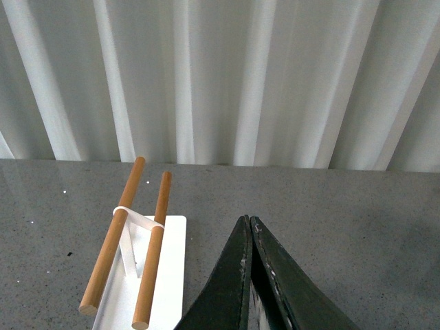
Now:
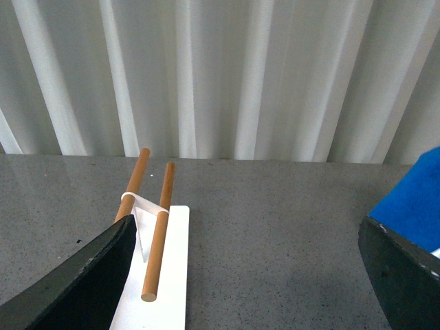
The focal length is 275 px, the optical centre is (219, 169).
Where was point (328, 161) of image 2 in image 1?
[330, 168]
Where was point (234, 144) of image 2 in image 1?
[234, 150]
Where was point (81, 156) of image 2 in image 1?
[75, 161]
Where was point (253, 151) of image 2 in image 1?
[253, 157]
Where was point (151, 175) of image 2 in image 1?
[147, 182]
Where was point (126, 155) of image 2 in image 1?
[122, 160]
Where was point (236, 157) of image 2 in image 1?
[235, 163]
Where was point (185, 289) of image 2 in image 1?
[181, 308]
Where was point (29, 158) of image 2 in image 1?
[21, 163]
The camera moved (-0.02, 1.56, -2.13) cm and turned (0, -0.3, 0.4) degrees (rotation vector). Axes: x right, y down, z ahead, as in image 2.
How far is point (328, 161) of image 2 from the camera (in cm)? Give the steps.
In image 1: (330, 168)
Lens distortion: small
Corrected for the turn = (330, 168) rotated by (0, 0.3, -0.4) degrees = (332, 167)
Parallax in y = 167 − 161 = 6 px, too small to triangulate
Depth ≈ 74.6 cm
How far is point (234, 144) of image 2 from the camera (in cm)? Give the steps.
In image 1: (234, 150)
Lens distortion: small
Corrected for the turn = (234, 150) rotated by (0, 0.3, -0.4) degrees = (235, 150)
Parallax in y = 150 − 144 = 6 px, too small to triangulate
Depth ≈ 69.4 cm
